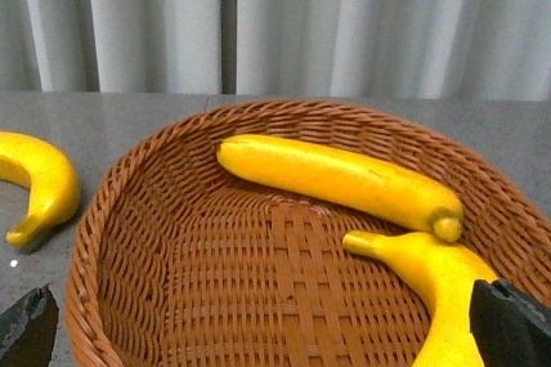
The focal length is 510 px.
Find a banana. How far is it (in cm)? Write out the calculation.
Location: (381, 188)
Endpoints: (223, 141), (462, 215)
Size in pixels = √((462 − 223)² + (215 − 141)²) = 250 px
Actual size ≈ 17.7 cm
Distance = focal length × actual size / size in pixels = 510 × 17.7 / 250 = 36.1 cm
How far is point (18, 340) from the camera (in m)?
0.082
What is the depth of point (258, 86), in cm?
65.7
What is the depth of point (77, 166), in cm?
48.3
